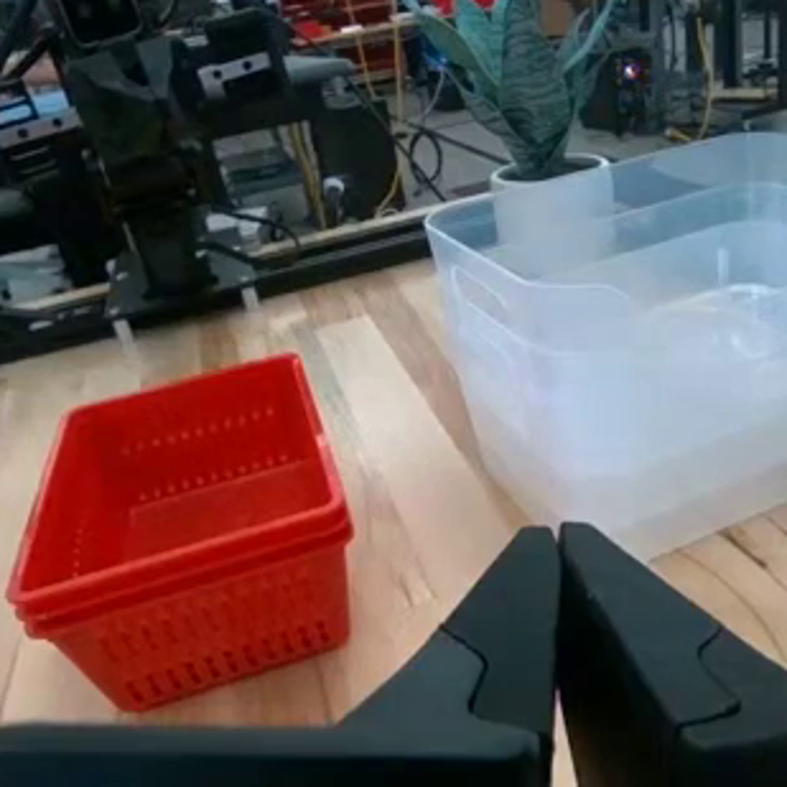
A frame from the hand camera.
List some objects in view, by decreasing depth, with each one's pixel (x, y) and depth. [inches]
white cylindrical container: [571, 212]; 15.8 in
red plastic basket: [184, 538]; 15.5 in

